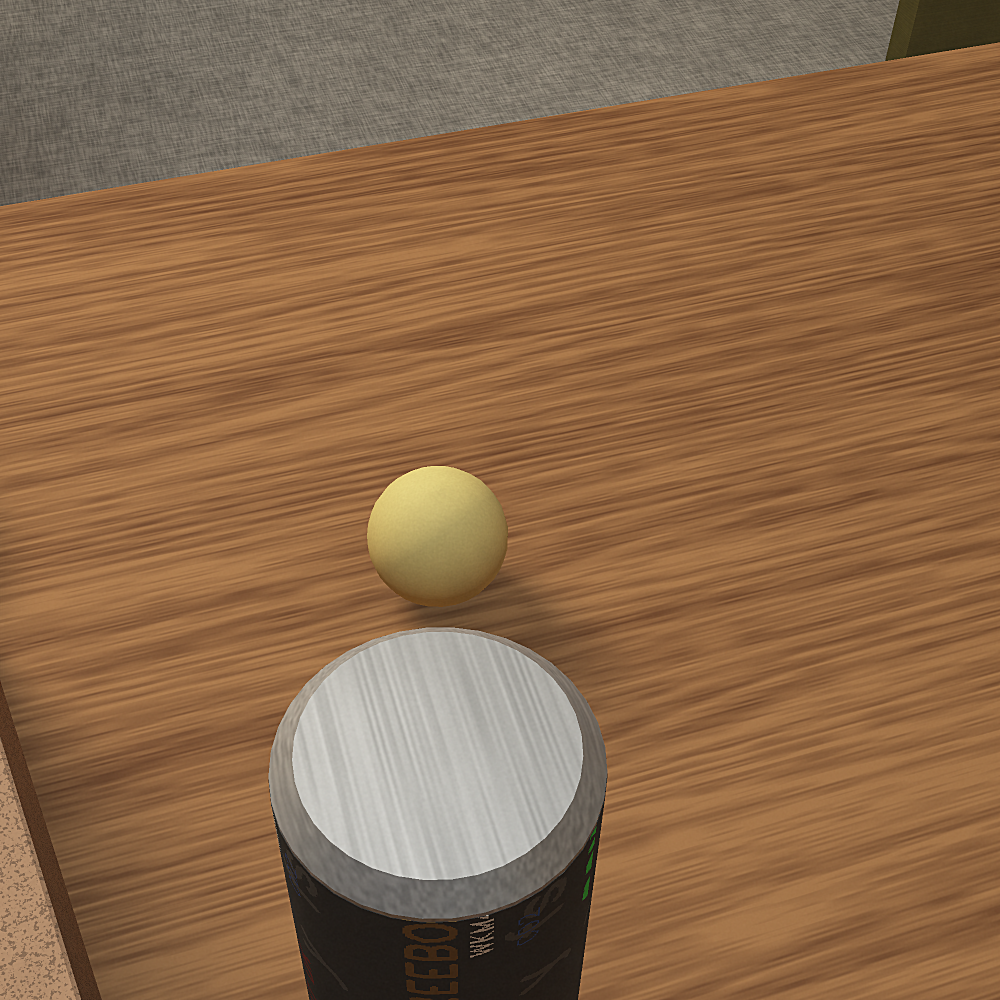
Determine the distance from the ball at (437, 536) to pixel (80, 777).
11.2 cm
I'd like to know how much farther pixel (928, 400) is than the ball at (437, 536) from where the camera is.
9.1 cm
Between pixel (284, 777) and pixel (58, 691), what's the distance?
19.1 cm
I want to know how far pixel (117, 111) is from pixel (926, 459).
183.5 cm
Find the distance between pixel (926, 459) and the camera.
45.3 cm
camera to pixel (589, 958) distance pls
33.7 cm
